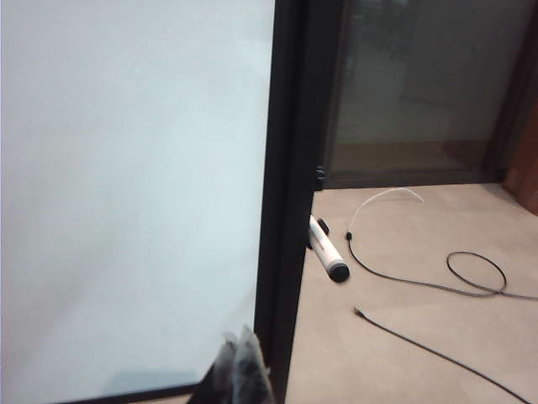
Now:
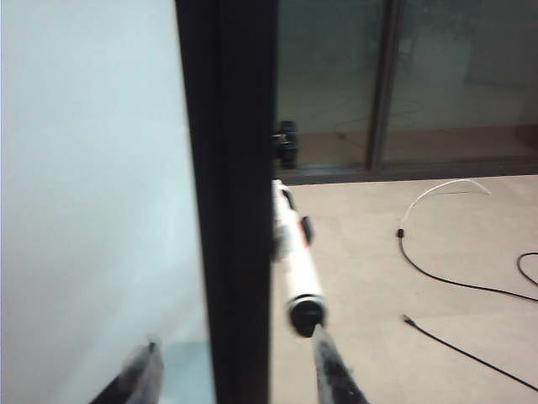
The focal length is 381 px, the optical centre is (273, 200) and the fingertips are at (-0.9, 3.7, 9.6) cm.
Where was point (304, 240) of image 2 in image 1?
[325, 234]
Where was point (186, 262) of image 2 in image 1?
[245, 249]
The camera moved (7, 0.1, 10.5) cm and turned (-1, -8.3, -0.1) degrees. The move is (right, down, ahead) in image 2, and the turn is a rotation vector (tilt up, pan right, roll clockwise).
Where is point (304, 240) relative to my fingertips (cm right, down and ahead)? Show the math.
In image 1: (325, 234)
Lens distortion: small
Corrected for the turn = (325, 234) rotated by (1, 8.3, 0.1) degrees = (383, 228)
Disparity in x = 383 - 304 = 79 px
Pixels from centre = 383 - 273 = 110 px
Depth = (focal length * move right - pixels from centre * move ahead) / disparity = (381 * 7 - 110 * 10.5) / 79 = (2667 - 1155) / 79 = 1512 / 79 = 19.1 cm
Right of the camera = (x - centre x) * depth / focal length = (304 - 273) * 19.1 / 381 = 1.6 cm
Down from the camera = (y - centre y) * depth / focal length = (240 - 200) * 19.1 / 381 = 2.0 cm
Offset = (right, down, depth) - fingertips = (1.6, 2.0, 19.1) - (-0.9, 3.7, 9.6) = (2.5, -1.7, 9.5) cm
Between the fingers? no
